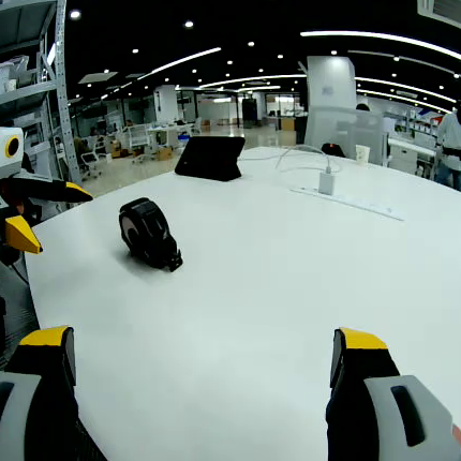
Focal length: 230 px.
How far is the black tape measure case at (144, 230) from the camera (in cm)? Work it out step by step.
Physical size ≈ 9.7 cm
Endpoints: (131, 201), (161, 267)
Apparent size = √((161 − 131)² + (267 − 201)²) = 72 px
Distance = focal length × physical size ÷ apparent size = 230 × 9.7 ÷ 72 = 31.0 cm
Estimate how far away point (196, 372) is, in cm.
16.3
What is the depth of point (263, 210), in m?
0.439
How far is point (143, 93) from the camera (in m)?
4.810
